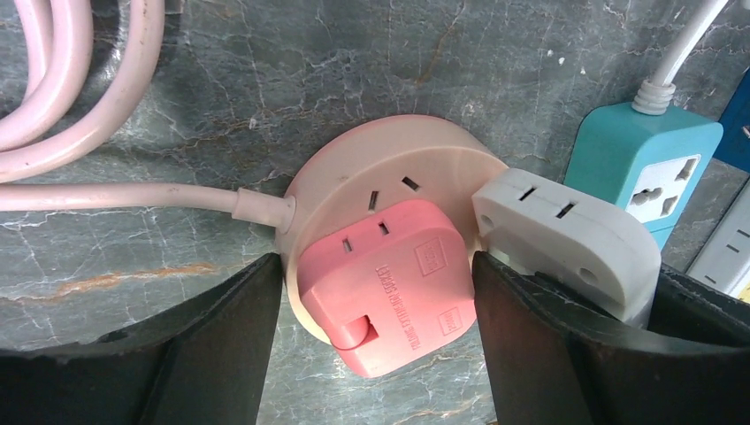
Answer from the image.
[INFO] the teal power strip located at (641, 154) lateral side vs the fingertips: Right.
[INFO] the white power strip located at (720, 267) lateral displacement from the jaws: Right: 24.0 centimeters.
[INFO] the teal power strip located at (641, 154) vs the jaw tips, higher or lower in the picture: Higher.
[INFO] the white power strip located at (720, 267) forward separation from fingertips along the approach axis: 5.7 centimeters.
